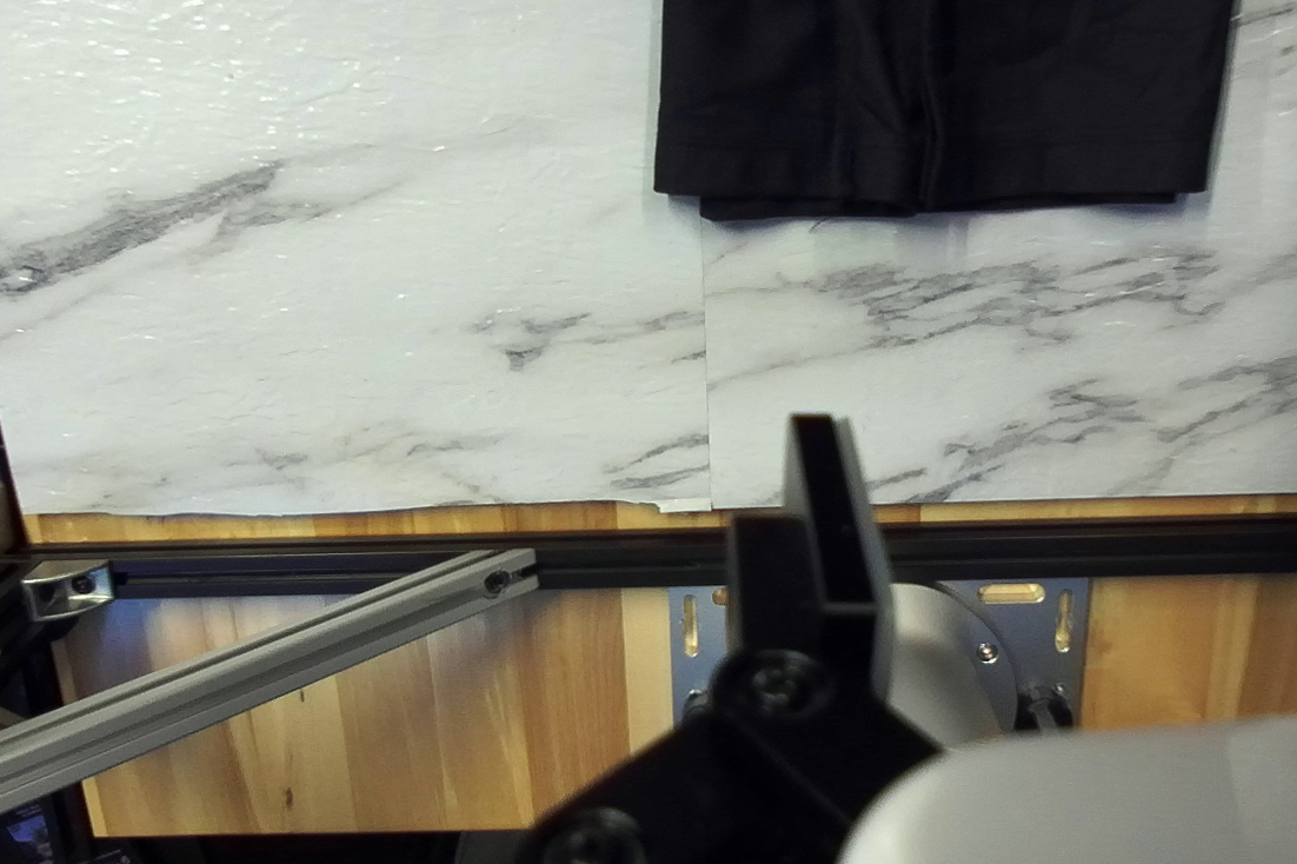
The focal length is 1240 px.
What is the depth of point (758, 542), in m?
0.13
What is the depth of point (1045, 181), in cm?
48.0
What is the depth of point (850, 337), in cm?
51.4
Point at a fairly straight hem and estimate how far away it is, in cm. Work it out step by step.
Pixel: (1046, 185)
Opposite edges: (654, 180), (1205, 180)
Apparent span = 1205 - 654 = 551 px
True span ≈ 21.0 cm
Depth = focal length · true span / apparent span = 1240 · 21.0 / 551 = 47.3 cm
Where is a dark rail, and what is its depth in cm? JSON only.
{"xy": [1223, 549], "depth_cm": 53.6}
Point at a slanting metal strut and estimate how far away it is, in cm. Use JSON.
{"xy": [138, 715], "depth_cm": 44.3}
